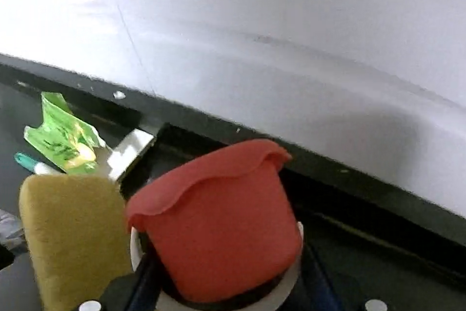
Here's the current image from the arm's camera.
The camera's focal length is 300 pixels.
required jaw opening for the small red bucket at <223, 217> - 5.2 centimeters
